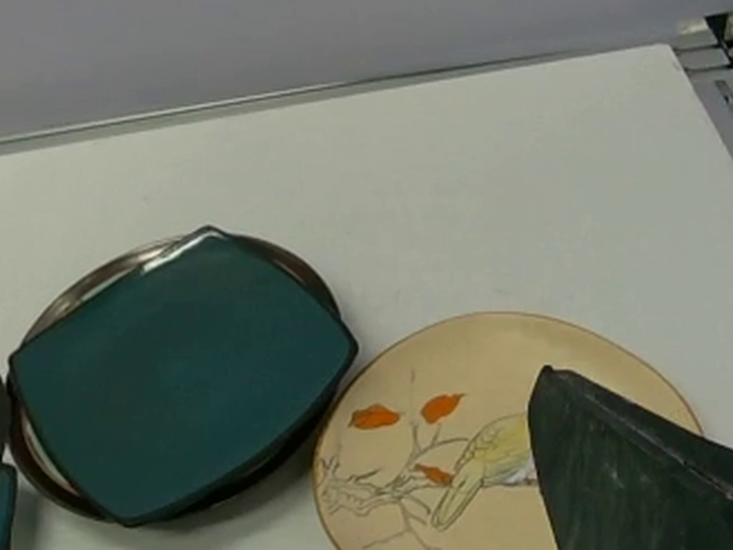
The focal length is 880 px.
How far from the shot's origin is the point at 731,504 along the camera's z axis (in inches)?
3.53

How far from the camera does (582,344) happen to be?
0.53 meters

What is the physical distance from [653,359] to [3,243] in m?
0.49

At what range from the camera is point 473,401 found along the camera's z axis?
1.702 feet

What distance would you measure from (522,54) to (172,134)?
31.1 cm

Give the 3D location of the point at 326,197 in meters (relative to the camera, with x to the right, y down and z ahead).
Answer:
(-0.031, -0.059, 0.665)

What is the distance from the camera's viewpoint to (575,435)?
0.13 meters

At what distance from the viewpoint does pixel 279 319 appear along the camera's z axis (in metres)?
0.54

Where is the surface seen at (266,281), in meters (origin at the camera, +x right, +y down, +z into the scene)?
(-0.065, 0.004, 0.563)

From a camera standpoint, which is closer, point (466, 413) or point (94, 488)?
point (94, 488)

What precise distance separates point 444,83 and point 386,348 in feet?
0.91

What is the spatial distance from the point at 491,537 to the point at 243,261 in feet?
0.77

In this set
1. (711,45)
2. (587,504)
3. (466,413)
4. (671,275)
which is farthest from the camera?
(711,45)

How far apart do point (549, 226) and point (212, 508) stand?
0.29 meters

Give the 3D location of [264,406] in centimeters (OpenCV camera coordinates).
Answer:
(-5.9, 7.5, 49.8)

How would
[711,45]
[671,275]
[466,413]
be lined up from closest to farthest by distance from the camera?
[466,413], [671,275], [711,45]

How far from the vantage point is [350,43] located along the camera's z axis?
2.491 feet

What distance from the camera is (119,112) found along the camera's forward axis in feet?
2.61

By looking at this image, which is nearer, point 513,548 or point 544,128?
point 513,548

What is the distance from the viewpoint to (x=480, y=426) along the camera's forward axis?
50.9 centimetres

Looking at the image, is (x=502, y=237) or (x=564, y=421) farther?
(x=502, y=237)

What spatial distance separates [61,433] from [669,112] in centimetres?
48.8

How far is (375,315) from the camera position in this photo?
1.910 ft
